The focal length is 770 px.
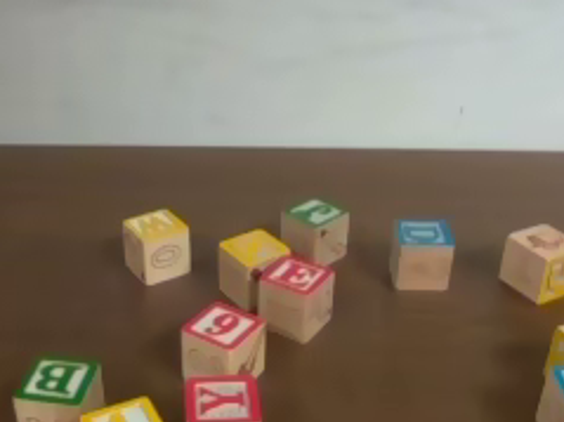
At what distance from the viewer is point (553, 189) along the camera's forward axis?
0.574 metres

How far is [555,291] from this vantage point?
442 mm

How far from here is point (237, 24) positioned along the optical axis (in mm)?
583

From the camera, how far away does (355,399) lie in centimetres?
36.4

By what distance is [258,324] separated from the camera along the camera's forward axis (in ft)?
1.183

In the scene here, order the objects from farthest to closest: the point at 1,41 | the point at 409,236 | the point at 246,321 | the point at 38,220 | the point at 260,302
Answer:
1. the point at 1,41
2. the point at 38,220
3. the point at 409,236
4. the point at 260,302
5. the point at 246,321

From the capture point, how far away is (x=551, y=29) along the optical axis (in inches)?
23.18

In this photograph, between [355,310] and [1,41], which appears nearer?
[355,310]

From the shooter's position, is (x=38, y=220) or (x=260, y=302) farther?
(x=38, y=220)

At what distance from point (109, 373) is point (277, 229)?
0.173 metres

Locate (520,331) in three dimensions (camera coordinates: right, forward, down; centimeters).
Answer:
(12.5, 41.8, 6.5)

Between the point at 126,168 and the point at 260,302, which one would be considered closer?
the point at 260,302

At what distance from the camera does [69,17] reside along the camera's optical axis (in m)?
0.578

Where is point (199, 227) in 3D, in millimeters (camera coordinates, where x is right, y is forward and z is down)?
(-56, 510, 11)

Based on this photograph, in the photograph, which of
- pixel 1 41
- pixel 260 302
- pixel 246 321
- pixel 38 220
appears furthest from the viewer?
pixel 1 41

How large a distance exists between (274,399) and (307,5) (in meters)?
0.324

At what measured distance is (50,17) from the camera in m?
0.578

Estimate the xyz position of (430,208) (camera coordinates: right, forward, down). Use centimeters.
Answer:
(10.1, 54.3, -0.1)

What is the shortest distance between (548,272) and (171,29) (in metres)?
0.325

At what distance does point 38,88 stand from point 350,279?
309mm

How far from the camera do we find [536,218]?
0.533 m

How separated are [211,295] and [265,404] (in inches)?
3.79

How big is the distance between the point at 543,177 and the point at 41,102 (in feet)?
1.291
